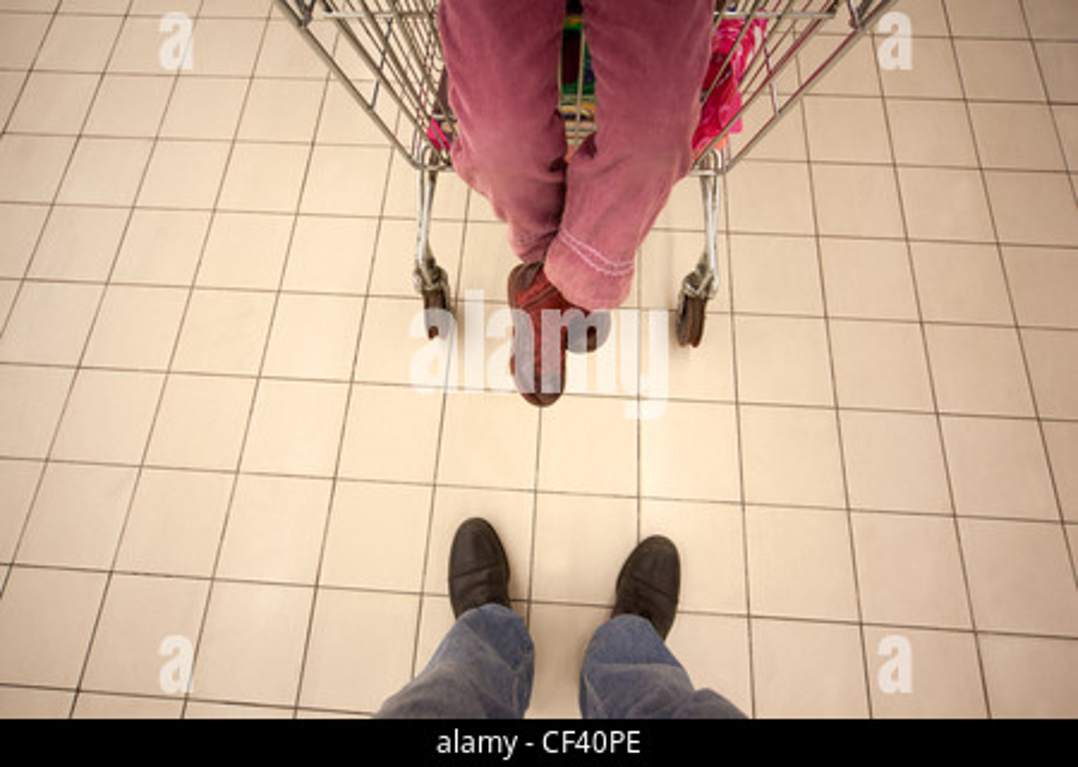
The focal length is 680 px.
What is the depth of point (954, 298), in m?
1.559
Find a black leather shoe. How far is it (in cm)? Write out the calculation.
Pixel: (650, 586)
Edges: (655, 538), (655, 629)
Apparent size = 629 − 538 = 91 px
True size ≈ 17.6 cm
Distance from the camera = focal length × true size / apparent size = 680 × 17.6 / 91 = 131.5 cm
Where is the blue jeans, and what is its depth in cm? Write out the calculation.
Pixel: (509, 672)
Edges: (394, 696), (743, 715)
Apparent size = √((743 − 394)² + (715 − 696)²) = 350 px
True size ≈ 58.0 cm
Distance from the camera = focal length × true size / apparent size = 680 × 58.0 / 350 = 112.7 cm
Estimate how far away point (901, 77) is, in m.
1.761
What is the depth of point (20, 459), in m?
1.494
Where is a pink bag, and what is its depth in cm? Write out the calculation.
Pixel: (727, 82)
Edges: (700, 154), (743, 22)
Apparent size = √((743 − 700)² + (154 − 22)²) = 139 px
True size ≈ 21.0 cm
Distance from the camera = focal length × true size / apparent size = 680 × 21.0 / 139 = 102.7 cm
